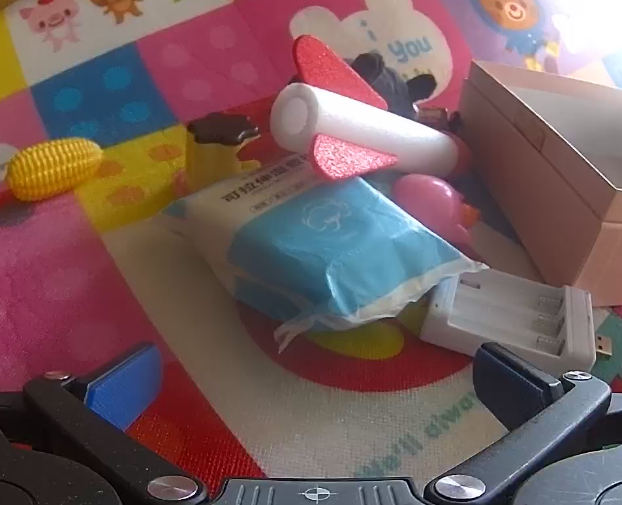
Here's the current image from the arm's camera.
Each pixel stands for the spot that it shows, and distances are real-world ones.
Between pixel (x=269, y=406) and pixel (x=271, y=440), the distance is 1.5 centimeters.
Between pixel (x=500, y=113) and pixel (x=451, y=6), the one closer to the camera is pixel (x=500, y=113).
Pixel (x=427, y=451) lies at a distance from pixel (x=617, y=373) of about 10.6 centimeters.
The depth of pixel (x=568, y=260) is 21.7 centimeters.
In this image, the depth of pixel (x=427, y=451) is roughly 15.8 centimeters.
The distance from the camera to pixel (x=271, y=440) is 15.6 centimeters.
